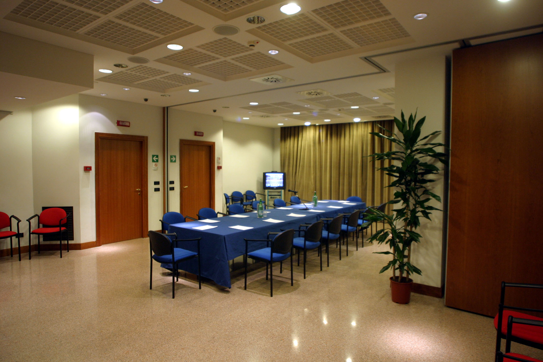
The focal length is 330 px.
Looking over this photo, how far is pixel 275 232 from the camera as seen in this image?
4.50m

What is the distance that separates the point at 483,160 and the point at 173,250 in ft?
11.9

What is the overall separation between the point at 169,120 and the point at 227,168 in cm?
267

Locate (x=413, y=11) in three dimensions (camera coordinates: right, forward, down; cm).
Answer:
(127, 294, -152)

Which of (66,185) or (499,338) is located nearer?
(499,338)

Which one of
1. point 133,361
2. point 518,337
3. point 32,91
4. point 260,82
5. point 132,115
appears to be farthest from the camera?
point 132,115

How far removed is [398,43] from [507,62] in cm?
110

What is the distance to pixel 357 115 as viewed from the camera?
874cm

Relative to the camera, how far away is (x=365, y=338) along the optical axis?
10.0ft

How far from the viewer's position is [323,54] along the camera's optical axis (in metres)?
4.14

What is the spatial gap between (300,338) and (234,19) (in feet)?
10.1

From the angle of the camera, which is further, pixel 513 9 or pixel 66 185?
pixel 66 185

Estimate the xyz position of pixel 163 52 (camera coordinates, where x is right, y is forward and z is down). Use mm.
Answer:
(-1322, 4020, -1578)

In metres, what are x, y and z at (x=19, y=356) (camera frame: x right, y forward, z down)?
(-2.13, 2.77, 1.48)

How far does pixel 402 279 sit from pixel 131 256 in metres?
4.52

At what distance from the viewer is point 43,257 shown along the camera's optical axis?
5.76m

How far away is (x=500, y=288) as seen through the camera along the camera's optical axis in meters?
3.44

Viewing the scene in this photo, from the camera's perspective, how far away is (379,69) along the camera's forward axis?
15.1ft

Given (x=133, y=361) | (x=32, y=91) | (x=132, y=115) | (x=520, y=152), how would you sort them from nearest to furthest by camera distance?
(x=133, y=361) → (x=520, y=152) → (x=32, y=91) → (x=132, y=115)

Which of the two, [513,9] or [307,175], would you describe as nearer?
[513,9]

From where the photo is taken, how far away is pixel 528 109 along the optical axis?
327cm

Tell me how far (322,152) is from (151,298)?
7703 mm

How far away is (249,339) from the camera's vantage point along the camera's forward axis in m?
3.04
